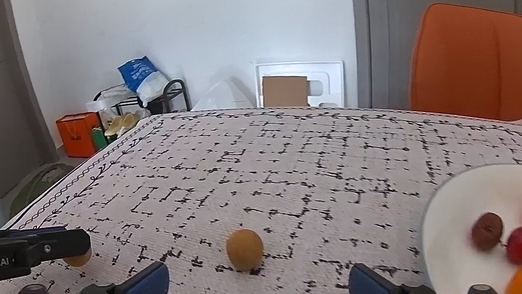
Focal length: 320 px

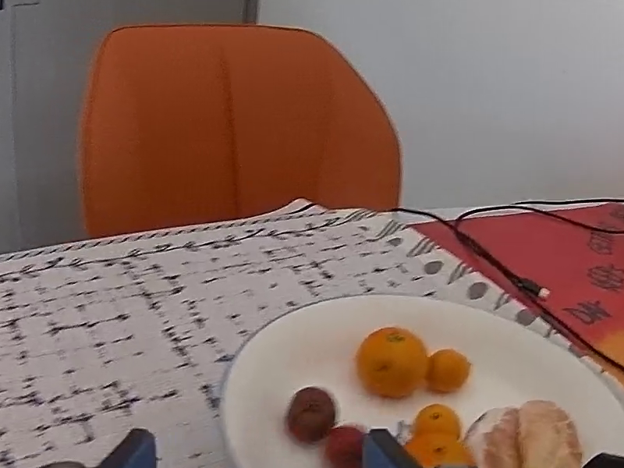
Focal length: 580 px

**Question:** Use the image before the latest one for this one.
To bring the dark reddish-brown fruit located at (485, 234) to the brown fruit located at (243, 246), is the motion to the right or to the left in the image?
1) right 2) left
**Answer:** 2

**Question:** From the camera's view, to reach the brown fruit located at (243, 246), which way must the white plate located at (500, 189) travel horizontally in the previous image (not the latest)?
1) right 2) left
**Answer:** 2

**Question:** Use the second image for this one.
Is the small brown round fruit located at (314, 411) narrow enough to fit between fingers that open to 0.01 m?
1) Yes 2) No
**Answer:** 2

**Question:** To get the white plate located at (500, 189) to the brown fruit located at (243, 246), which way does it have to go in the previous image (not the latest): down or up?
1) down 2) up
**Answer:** 1

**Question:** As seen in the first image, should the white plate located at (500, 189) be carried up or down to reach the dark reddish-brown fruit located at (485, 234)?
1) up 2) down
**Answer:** 2

